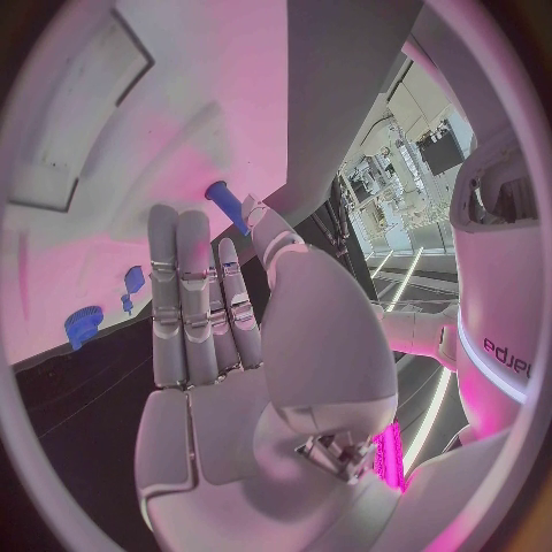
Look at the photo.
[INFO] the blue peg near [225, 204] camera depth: 5 in.
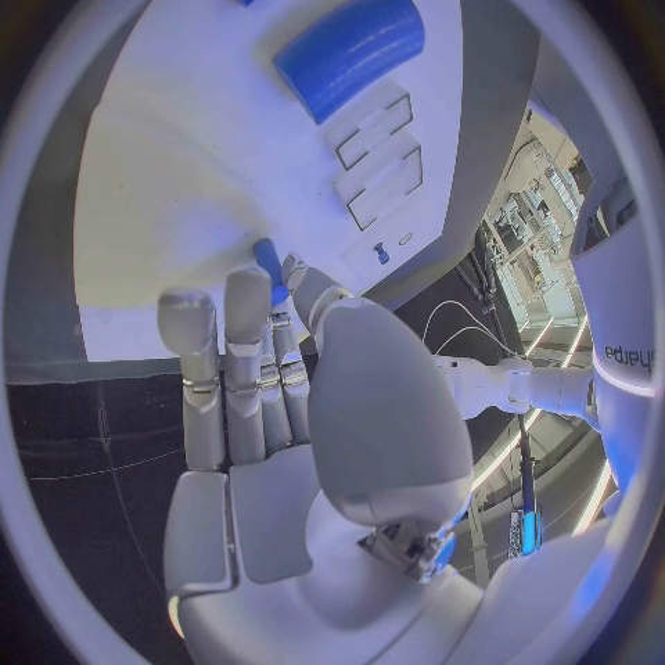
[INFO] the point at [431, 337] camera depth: 26 in.
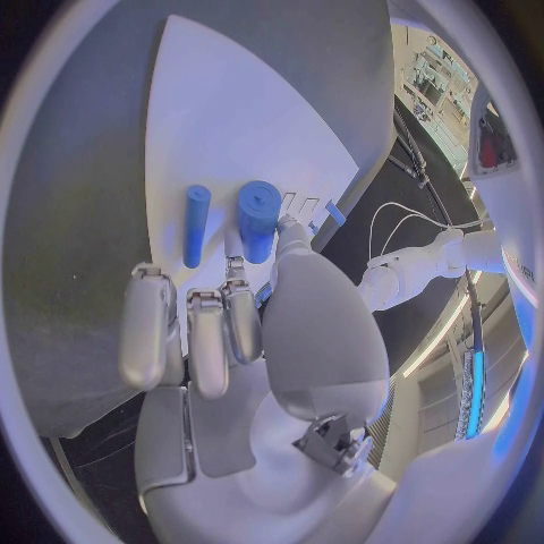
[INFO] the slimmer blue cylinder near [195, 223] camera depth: 3 in.
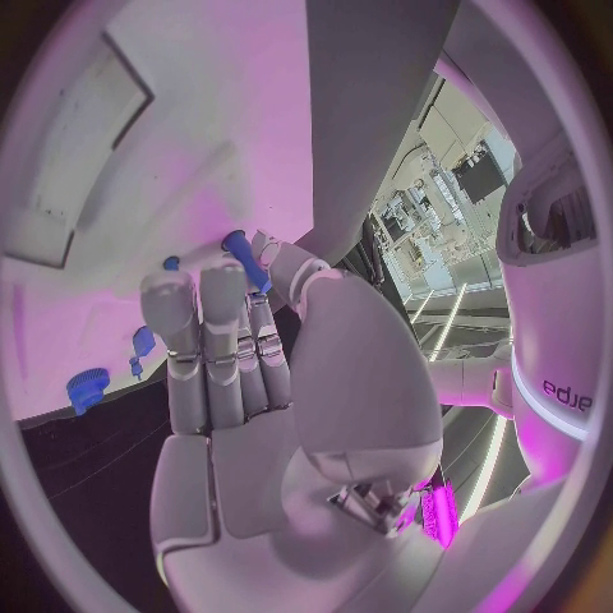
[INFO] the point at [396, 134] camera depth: 6 in.
